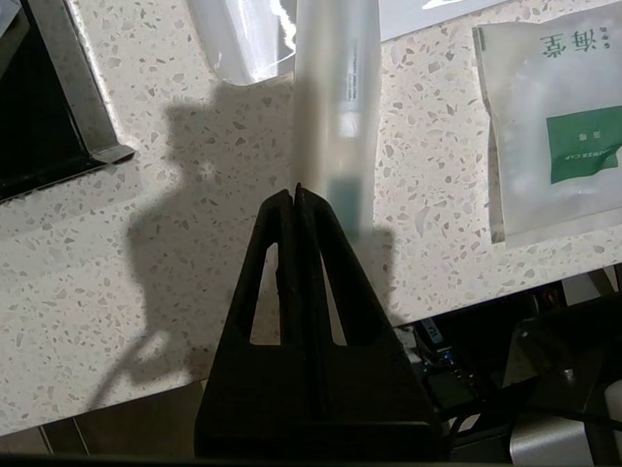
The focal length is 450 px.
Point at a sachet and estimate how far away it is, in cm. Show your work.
Position in the image: (568, 121)
Endpoints: (559, 16), (591, 230)
Span in the image = √((591 − 559)² + (230 − 16)²) = 216 px
Actual span ≈ 8.9 cm
Distance from the camera = focal length × actual span / span in the image = 450 × 8.9 / 216 = 18.5 cm
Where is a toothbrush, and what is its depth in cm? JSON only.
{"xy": [337, 90], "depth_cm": 18.7}
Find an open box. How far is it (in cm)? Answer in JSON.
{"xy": [83, 104], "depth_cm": 17.6}
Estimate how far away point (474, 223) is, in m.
0.208
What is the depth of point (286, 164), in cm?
20.6
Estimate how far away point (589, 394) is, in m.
0.313
